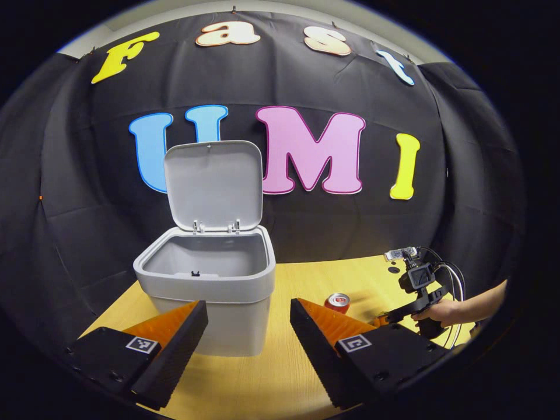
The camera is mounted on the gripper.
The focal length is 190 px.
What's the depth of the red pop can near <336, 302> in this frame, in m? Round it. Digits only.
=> 0.37
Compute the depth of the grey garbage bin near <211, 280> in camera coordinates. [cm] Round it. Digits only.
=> 19
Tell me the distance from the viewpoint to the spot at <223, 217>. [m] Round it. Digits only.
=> 0.38
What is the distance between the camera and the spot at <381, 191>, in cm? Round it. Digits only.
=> 64
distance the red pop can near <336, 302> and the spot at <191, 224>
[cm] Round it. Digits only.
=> 39
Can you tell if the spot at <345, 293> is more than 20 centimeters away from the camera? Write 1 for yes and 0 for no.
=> 1
